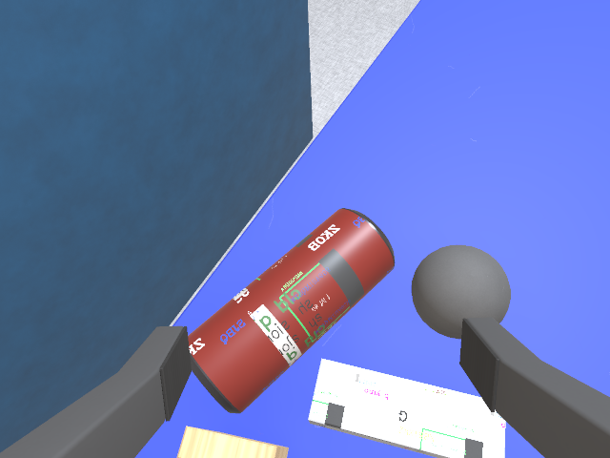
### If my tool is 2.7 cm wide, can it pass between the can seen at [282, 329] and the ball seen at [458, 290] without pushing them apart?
no

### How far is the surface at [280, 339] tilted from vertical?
52°

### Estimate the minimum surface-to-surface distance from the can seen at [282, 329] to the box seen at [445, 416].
1.1 cm

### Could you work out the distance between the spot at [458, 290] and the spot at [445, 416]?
6.6 cm

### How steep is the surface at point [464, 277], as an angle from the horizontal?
10°

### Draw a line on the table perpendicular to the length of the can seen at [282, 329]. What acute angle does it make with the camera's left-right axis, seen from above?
52°

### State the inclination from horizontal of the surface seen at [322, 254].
6°

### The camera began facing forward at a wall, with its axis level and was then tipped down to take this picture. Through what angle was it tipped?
62°

